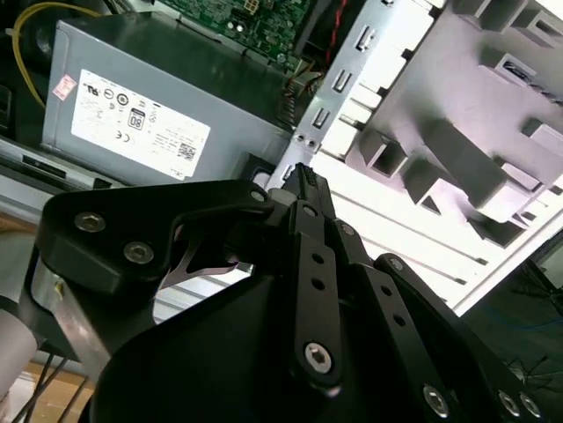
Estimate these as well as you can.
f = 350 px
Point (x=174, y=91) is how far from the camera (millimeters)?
198
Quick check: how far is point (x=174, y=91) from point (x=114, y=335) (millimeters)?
161
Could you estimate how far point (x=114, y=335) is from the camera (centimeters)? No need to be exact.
7
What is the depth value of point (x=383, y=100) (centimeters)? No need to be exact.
35
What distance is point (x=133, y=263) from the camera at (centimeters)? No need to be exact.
7
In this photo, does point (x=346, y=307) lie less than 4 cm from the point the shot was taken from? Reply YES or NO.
NO
